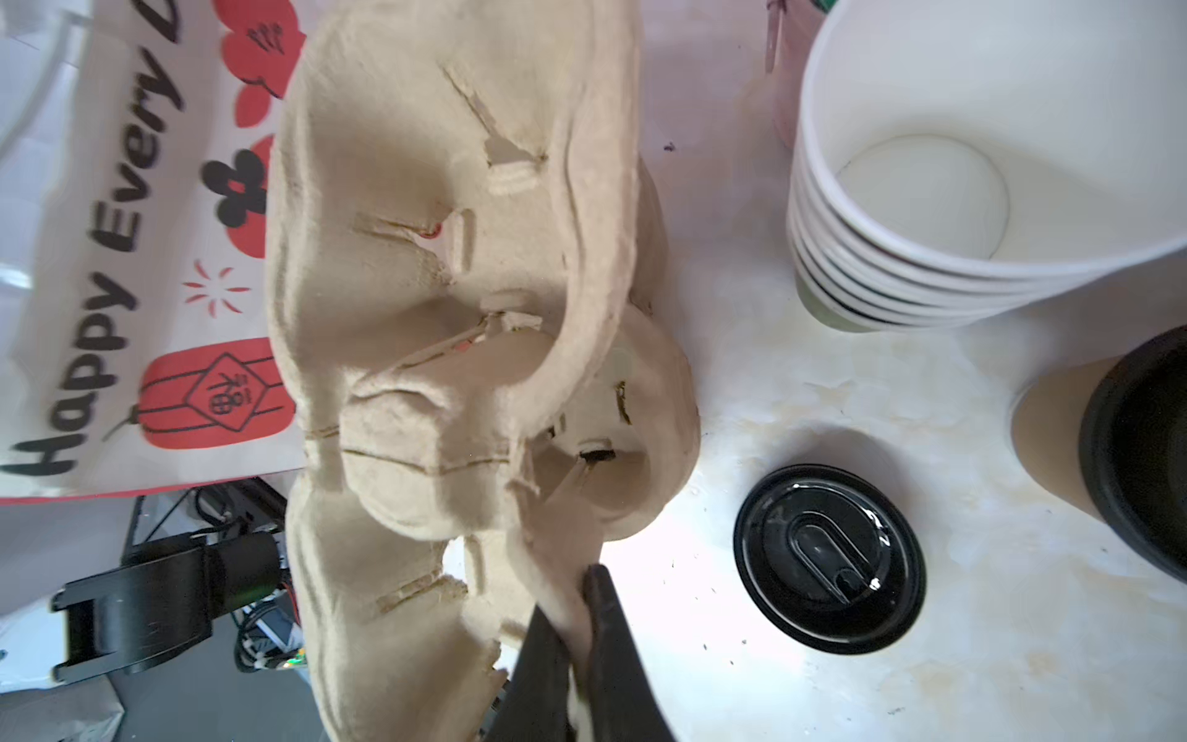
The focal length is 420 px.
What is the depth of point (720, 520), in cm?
27.7
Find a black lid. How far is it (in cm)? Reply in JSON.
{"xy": [826, 547], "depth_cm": 23.8}
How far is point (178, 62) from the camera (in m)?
0.148
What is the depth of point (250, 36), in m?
0.167
